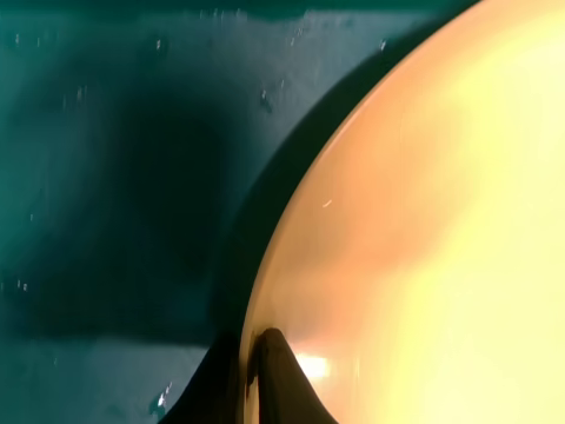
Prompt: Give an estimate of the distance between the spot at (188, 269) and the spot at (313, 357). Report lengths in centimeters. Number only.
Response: 4.0

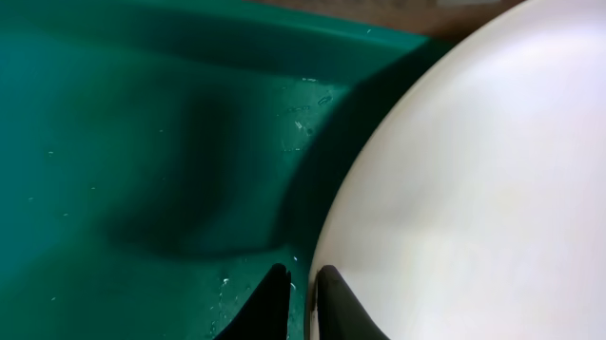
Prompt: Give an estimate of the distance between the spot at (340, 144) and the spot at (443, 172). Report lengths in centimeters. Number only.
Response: 4.2

